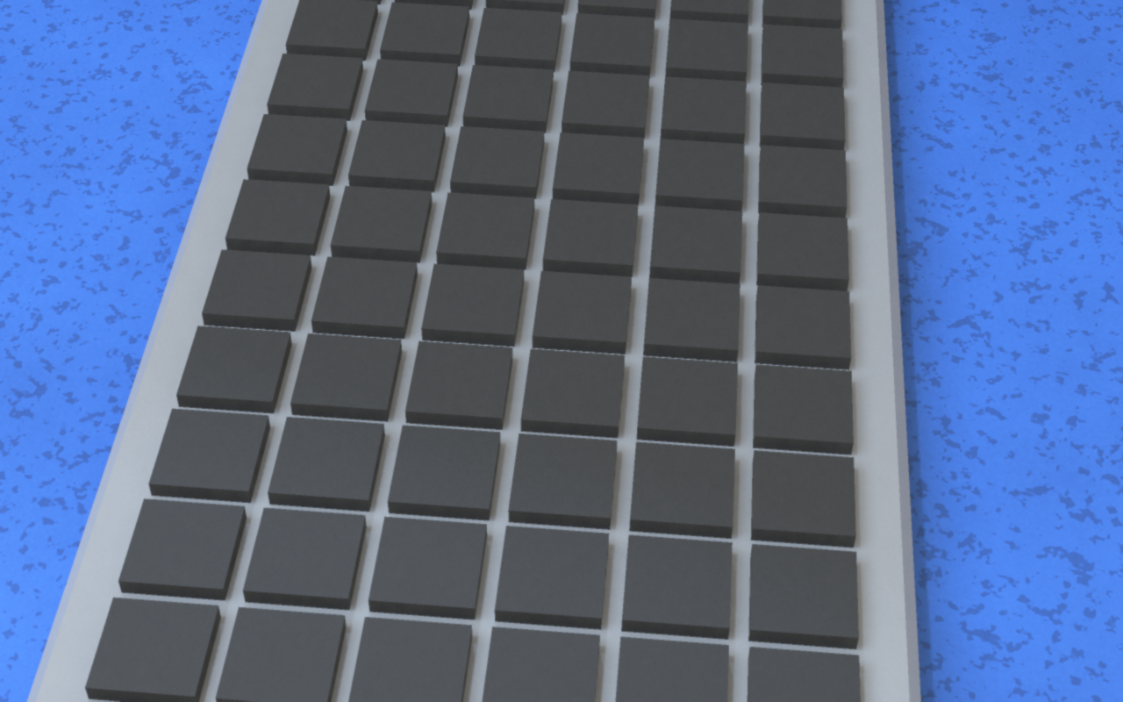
Give me the difference in range between point (1009,148) and point (854,423), the first being farther. Answer in m.

Just about 0.070 meters.

Point (1083,162) is how far from the camera, in m?

The depth is 0.374 meters.

Point (756,52) is further than point (510,496) by how much, in m?

by 0.084 meters

Where along the depth axis is point (470,447), counting from the camera, in m?

The depth is 0.299 meters.

Could you estimate how far point (750,314) is from the camera, in m?

It's about 0.324 meters away.

Now find how far point (756,52) is from point (854,423). Answer in m.

They're about 0.100 meters apart.

